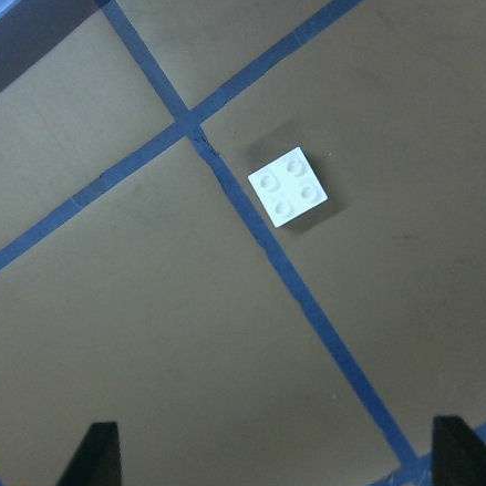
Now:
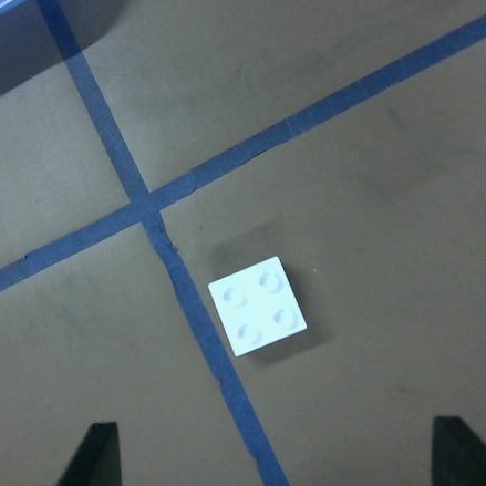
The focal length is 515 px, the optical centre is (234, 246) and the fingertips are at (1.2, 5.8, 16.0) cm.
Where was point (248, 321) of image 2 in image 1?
[282, 200]
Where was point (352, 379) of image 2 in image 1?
[367, 233]
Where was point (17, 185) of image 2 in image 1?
[82, 120]
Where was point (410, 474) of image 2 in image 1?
[418, 297]
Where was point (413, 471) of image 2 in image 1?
[421, 294]
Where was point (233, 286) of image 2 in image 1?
[267, 174]
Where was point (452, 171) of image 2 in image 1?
[434, 56]
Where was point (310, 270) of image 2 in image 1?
[326, 154]
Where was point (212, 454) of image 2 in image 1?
[266, 303]
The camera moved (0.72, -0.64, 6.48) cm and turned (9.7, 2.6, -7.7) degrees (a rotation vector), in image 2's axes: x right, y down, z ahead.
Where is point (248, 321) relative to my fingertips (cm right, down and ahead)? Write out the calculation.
Match in image 1: (282, 200)
Lens distortion: small
Corrected for the turn = (282, 200) rotated by (-9.7, -2.6, 7.7) degrees = (258, 292)
Parallax in y = 292 - 321 = -29 px
Pixels from centre = 292 - 246 = 46 px
Depth = (focal length × move down - pixels from centre × move ahead) / parallax = (515 × (-0.64) - 46 × 6.48) / (-29) = (-329.6 - 298.08) / (-29) = -627.68 / (-29) = 21.6 cm
Right of the camera = (x - centre x) × depth / focal length = (248 - 234) × 21.6 / 515 = 0.6 cm
Down from the camera = (y - centre y) × depth / focal length = (321 - 246) × 21.6 / 515 = 3.1 cm
From the fingertips = (right, down, depth) - fingertips = (0.6, 3.1, 21.6) - (1.2, 5.8, 16.0) = (-0.6, -2.7, 5.6) cm
Between the fingers? no
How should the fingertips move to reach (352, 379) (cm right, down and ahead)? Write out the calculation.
Match in image 1: (367, 233)
Lens distortion: small
Corrected for the turn = (367, 233) rotated by (-9.7, -2.6, 7.7) degrees = (339, 337)
Parallax in y = 337 - 379 = -42 px
Pixels from centre = 337 - 246 = 91 px
Depth = (focal length × move down - pixels from centre × move ahead) / parallax = (515 × (-0.64) - 91 × 6.48) / (-42) = (-329.6 - 589.68) / (-42) = -919.28 / (-42) = 21.9 cm
Right of the camera = (x - centre x) × depth / focal length = (352 - 234) × 21.9 / 515 = 5.0 cm
Down from the camera = (y - centre y) × depth / focal length = (379 - 246) × 21.9 / 515 = 5.7 cm
From the fingertips = (right, down, depth) - fingertips = (5.0, 5.7, 21.9) - (1.2, 5.8, 16.0) = (3.8, -0.1, 5.9) cm
Between the fingers? no
